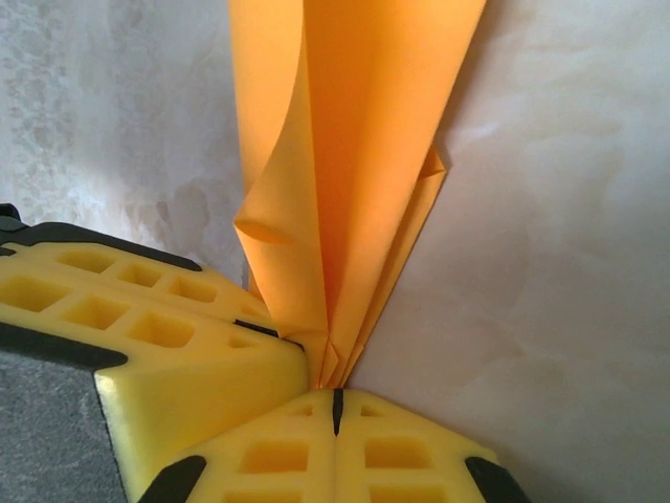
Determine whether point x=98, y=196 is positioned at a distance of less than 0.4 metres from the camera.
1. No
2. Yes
2

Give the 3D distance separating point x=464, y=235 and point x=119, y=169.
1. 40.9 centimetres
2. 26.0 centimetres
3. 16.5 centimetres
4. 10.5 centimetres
3

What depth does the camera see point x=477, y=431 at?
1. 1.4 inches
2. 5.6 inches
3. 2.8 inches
3

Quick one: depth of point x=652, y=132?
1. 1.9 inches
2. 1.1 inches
1

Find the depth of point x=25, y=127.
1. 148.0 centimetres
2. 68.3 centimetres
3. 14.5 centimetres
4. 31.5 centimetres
4

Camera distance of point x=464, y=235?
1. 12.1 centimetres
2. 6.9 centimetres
2

